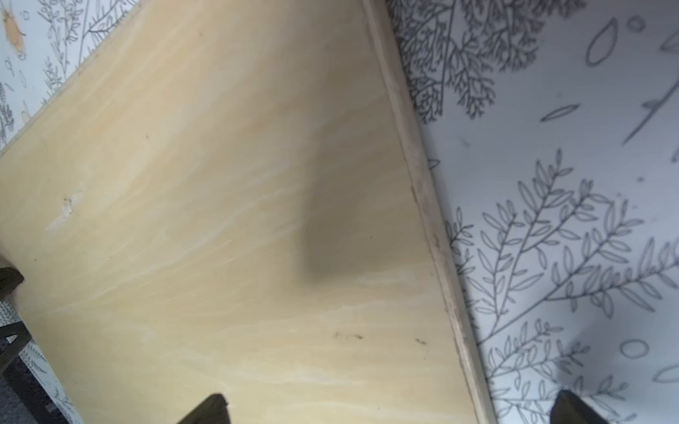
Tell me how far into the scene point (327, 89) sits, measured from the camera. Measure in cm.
Roughly 10.6 cm from the viewpoint.
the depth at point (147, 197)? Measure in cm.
Maybe 17.8 cm.
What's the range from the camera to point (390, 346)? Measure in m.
0.124 m or so.
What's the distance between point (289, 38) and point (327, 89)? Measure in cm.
Approximately 1.9 cm.
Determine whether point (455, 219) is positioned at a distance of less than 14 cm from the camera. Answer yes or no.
Yes.
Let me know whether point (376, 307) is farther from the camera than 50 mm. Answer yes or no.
Yes.
